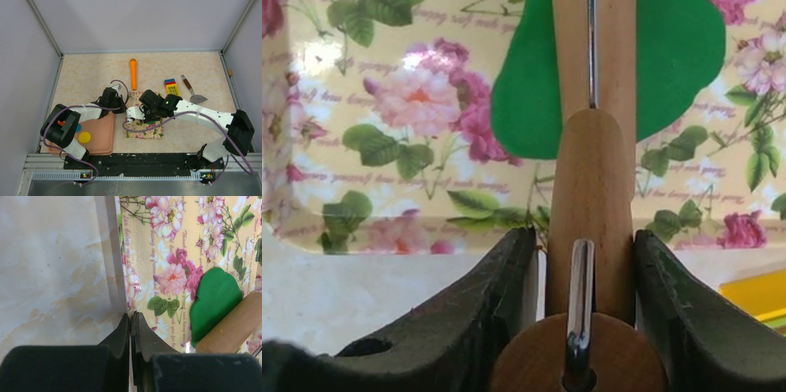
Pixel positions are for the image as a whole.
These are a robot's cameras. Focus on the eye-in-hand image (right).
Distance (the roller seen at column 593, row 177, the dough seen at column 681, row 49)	11.2 cm.
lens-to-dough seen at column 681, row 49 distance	23.5 cm.
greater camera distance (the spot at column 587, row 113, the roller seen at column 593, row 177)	The spot at column 587, row 113.
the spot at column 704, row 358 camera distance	6.7 cm.
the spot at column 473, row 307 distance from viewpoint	9.3 cm.
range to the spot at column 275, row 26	20.4 cm.
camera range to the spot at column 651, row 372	8.3 cm.
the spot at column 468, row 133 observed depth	24.2 cm.
